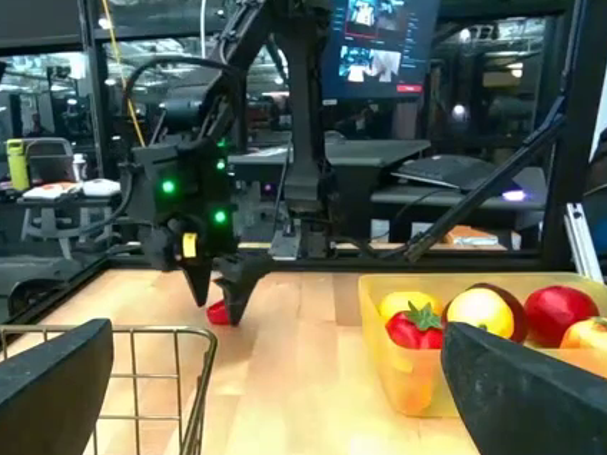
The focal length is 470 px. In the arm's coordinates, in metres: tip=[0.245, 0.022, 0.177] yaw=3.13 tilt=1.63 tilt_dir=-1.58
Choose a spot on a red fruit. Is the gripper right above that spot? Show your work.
Red fruit: pixel (559, 305)
Going straight down, the gripper lands: below the picture
Gap right in the picture ≈ 0.261 m
Gap up in the picture ≈ 0.274 m
Picture right, in the arm's axes = (cos(yaw), sin(yaw)) = (cos(3.13), sin(3.13)) = (-1.000, 0.012)
Picture up, in the arm's axes = (-sin(yaw), cos(yaw)) = (-0.012, -1.000)
Move = gap right × picture right + gap up × picture up = 0.261 × (-1.000, 0.012) + 0.274 × (-0.012, -1.000) = (-0.264, -0.271) m
Goal = tip + move = (0.245, 0.022) + (-0.264, -0.271) = (-0.019, -0.249) m
Distance to move = √((-0.264)² + (-0.271)²) = 0.378 m
Lined up (within 0.02 m)? 0.378 ≥ 0.02, so no
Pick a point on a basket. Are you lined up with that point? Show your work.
Basket: pixel (142, 454)
Going straight down, the gripper lands: below the picture
Gap right in the picture ≈ -0.095 m
Gap up in the picture ≈ 0.204 m
Picture right, in the arm's axes = (cos(yaw), sin(yaw)) = (cos(3.13), sin(3.13)) = (-1.000, 0.012)
Picture up, in the arm's axes = (-sin(yaw), cos(yaw)) = (-0.012, -1.000)
Move = gap right × picture right + gap up × picture up = -0.095 × (-1.000, 0.012) + 0.204 × (-0.012, -1.000) = (0.093, -0.205) m
Goal = tip + move = (0.245, 0.022) + (0.093, -0.205) = (0.338, -0.183) m
Distance to move = √(0.093² + (-0.205)²) = 0.225 m
Lined up (within 0.02 m)? 0.225 ≥ 0.02, so no
